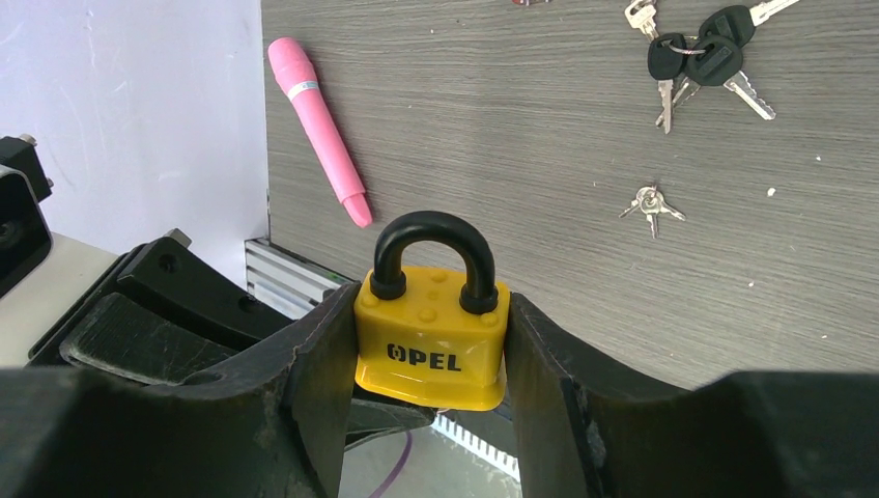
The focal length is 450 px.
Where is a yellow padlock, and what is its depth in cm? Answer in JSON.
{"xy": [431, 311], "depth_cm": 12.4}
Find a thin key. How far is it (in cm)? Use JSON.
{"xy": [639, 25], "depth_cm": 30.7}
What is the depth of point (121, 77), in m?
0.540
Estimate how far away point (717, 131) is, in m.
0.293
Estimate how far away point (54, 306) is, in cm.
15.3
